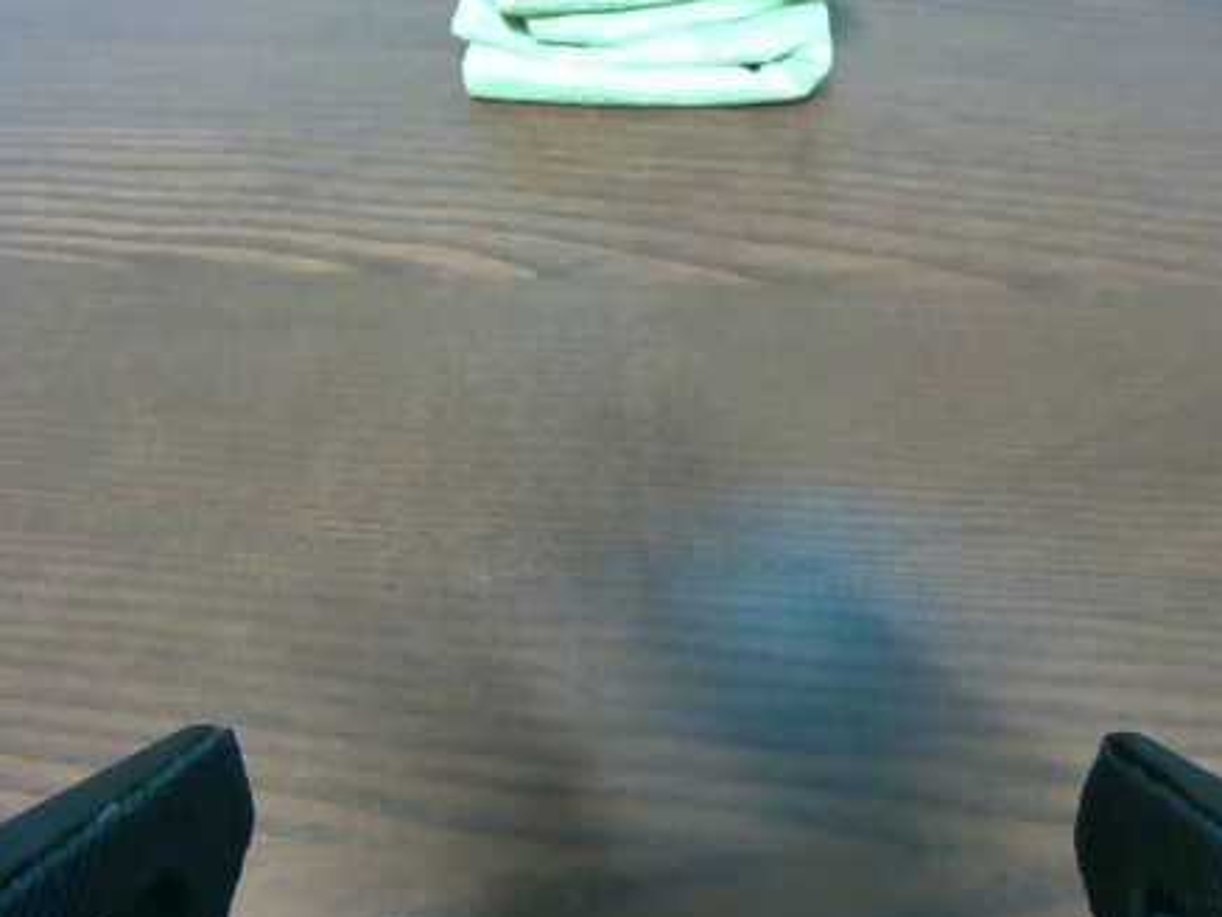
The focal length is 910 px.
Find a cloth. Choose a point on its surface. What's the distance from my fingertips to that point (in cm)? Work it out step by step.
Where the fingertips would meet: pixel (647, 776), depth ~ 9.5 cm
Cloth: pixel (708, 65), depth ~ 35.6 cm
Forward = object depth - fingertip depth = 35.6 - 9.5 = 26.1 cm
Right of the fingertips ~ 2.1 cm
Down from the fingertips ~ -18.7 cm
Straight-line distance = sqrt(forward**2 + right**2 + down**2) = sqrt(26.1**2 + 2.1**2 + (-18.7)**2) = 32.2 cm
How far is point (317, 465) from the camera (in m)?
0.253
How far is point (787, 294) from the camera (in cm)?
30.0
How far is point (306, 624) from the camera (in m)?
0.224
